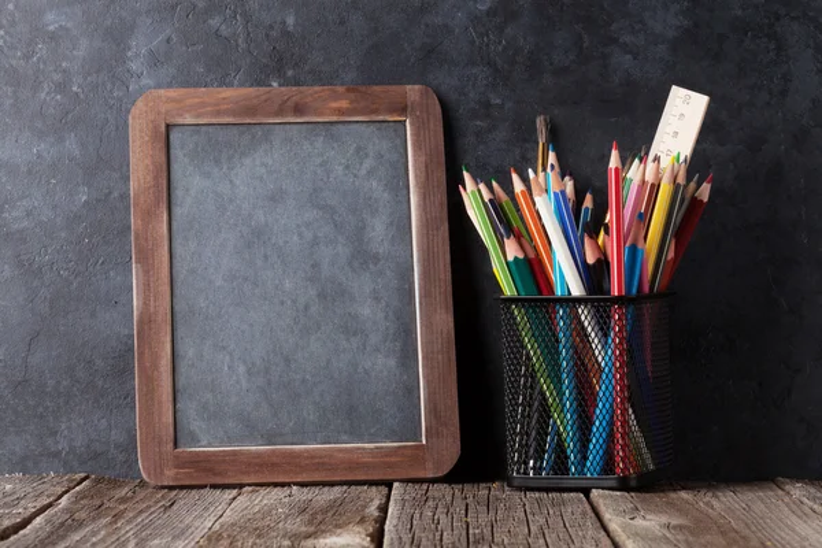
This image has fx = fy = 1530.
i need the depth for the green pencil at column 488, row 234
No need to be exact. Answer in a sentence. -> The distance between the lens and the green pencil at column 488, row 234 is 818 mm.
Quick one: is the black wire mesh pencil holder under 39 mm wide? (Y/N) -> N.
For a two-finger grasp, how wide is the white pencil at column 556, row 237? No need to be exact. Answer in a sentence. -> Width-wise, the white pencil at column 556, row 237 comes in at 8 mm.
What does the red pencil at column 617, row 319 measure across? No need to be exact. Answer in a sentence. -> The true width of the red pencil at column 617, row 319 is 7 mm.
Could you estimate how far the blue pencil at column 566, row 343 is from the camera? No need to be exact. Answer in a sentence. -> The estimated depth of the blue pencil at column 566, row 343 from the camera is 794 mm.
